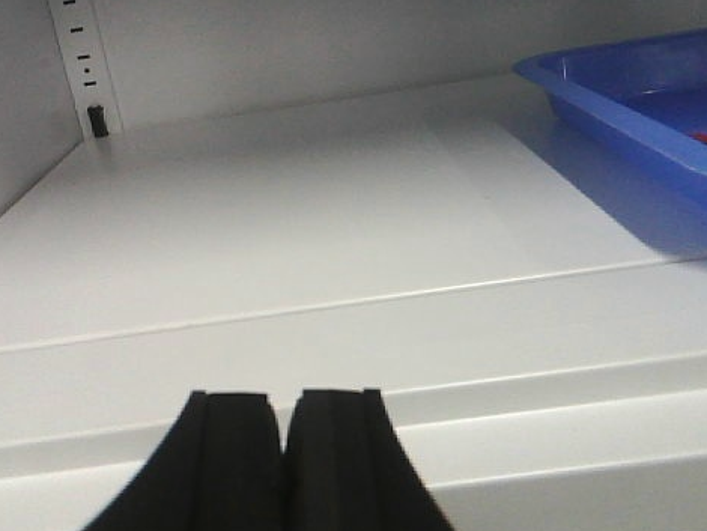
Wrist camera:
Estimate the distance from the camera to the spot at (501,358). Give it in millimeters. Number only.
206
What's the spatial distance between the spot at (501,358) and the spot at (21,92) (millimeters)? Number only.
375
Judging from the image, how far is the spot at (276,94) from the spot at (145,394) (millimeters)? Number only.
403
Could you check if the spot at (12,104) is closer to the camera than 200 mm? Return a boolean.
false
Say how far the spot at (223,507) is from the spot at (12,104). Give it in millimeters. Number only.
420
What's the front-to-back distance from the spot at (223,507) to the spot at (145,394), relative to the camera (millimeters)? Number only.
123
I want to know how far the spot at (21,92) is from the camera. Give it in millimeters. Number only.
453
